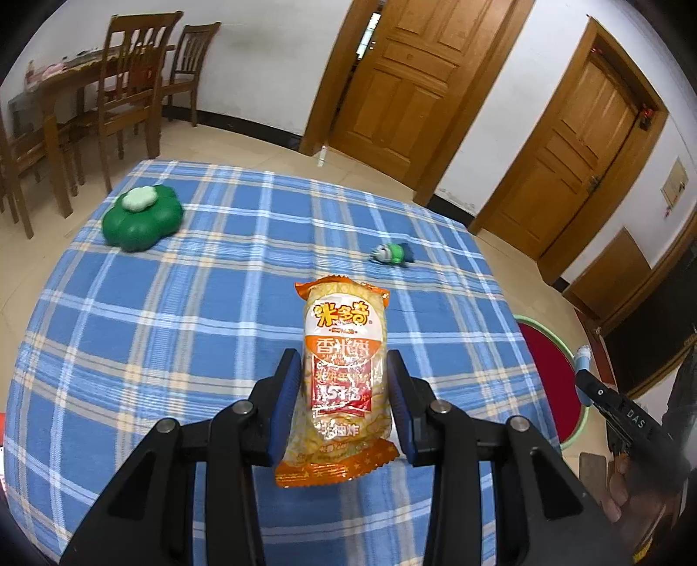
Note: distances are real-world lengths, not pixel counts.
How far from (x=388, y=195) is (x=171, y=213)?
1640mm

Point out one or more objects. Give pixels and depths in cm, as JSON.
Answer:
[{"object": "blue checked tablecloth", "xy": [174, 327], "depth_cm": 17.4}, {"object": "basin", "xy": [544, 343], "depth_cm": 39.1}, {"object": "small green toy", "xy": [392, 252], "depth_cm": 29.2}, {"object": "orange snack packet", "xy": [342, 370], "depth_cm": 10.8}]

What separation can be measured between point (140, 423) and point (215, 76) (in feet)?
7.448

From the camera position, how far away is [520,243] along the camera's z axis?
1939mm

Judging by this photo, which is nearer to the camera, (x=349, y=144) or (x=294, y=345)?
(x=294, y=345)

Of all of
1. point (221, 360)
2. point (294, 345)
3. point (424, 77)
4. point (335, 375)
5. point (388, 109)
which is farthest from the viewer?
point (388, 109)

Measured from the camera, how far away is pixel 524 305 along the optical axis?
143.7 cm

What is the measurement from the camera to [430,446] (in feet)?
0.213

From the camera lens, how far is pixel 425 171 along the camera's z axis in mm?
1735

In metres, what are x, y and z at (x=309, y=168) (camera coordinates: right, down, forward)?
(-0.235, -0.779, 1.613)

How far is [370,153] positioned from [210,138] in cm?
122.3

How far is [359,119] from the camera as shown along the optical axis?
1732mm

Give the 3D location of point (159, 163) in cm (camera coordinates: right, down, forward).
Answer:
(-28.0, -18.7, 29.8)

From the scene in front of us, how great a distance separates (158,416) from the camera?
0.130 metres

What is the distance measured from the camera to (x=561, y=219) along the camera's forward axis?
166.7 centimetres

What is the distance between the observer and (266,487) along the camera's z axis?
0.418ft

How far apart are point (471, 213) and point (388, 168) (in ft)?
2.325

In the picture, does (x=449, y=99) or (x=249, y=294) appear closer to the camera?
(x=249, y=294)
